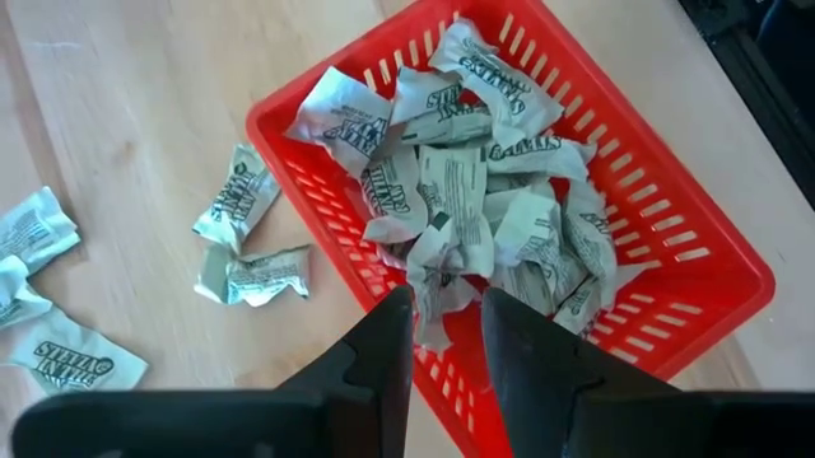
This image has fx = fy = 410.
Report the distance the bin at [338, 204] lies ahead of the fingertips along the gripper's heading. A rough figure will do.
6 cm.
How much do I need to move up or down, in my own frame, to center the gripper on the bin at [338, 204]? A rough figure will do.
1 cm up.
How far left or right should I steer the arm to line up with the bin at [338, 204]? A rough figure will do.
4 cm to the left.
